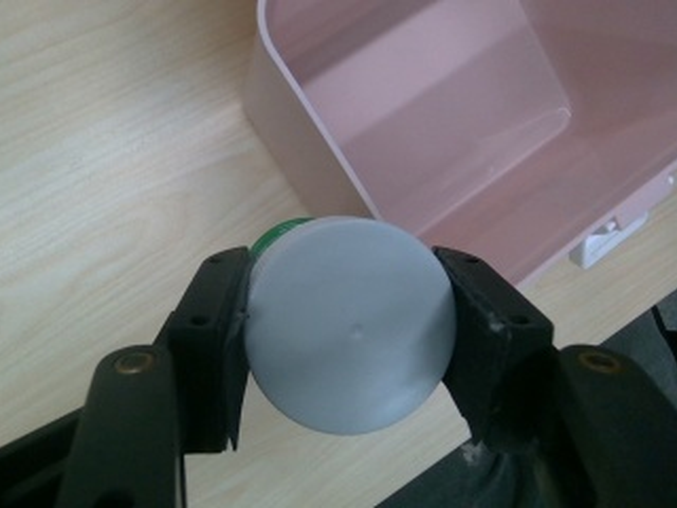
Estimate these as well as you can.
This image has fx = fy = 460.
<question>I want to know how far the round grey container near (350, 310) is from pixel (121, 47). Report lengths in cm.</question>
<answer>approx. 25.4 centimeters</answer>
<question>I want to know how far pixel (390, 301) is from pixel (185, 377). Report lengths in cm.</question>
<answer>approx. 3.9 centimeters</answer>
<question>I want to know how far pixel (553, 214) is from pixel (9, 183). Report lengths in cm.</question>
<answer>approx. 29.6 centimeters</answer>
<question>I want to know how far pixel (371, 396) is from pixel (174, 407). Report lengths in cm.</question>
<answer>approx. 4.0 centimeters</answer>
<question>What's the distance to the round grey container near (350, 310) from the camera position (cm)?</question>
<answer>approx. 8.5 centimeters</answer>
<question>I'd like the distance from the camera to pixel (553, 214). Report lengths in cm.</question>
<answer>approx. 24.0 centimeters</answer>
